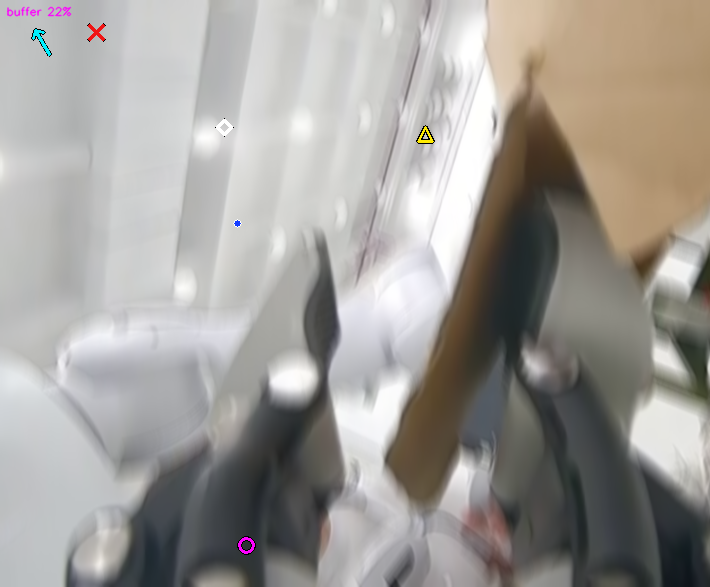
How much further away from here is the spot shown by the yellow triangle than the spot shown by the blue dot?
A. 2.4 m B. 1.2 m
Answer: B
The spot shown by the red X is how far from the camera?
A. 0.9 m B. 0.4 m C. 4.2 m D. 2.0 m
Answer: C
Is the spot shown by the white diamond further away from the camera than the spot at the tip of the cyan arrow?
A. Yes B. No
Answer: A
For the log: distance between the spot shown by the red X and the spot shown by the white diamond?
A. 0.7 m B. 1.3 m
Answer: B
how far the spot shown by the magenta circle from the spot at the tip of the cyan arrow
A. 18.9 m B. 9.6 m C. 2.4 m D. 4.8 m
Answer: D
